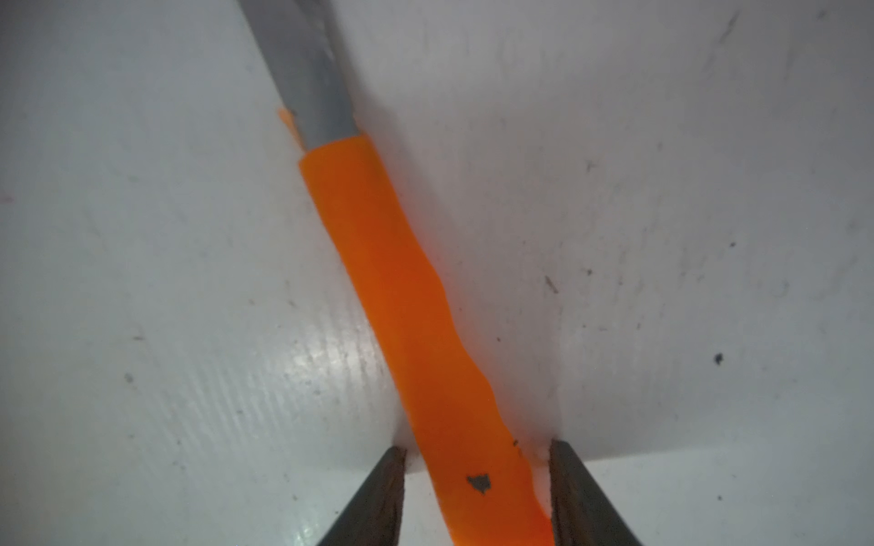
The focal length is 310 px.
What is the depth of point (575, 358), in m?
0.080
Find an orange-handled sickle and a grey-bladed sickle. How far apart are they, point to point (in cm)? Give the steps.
Orange-handled sickle: at (478, 465), depth ~ 8.2 cm
Grey-bladed sickle: at (287, 23), depth ~ 5.6 cm
Difference across the image ~ 9.8 cm
Depth difference = 8.2 - 5.6 = 2.6 cm
Distance = sqrt(difference across the image**2 + depth difference**2) = sqrt(9.8**2 + 2.6**2) = 10.1 cm
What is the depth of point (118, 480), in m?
0.088
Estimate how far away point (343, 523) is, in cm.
6.3
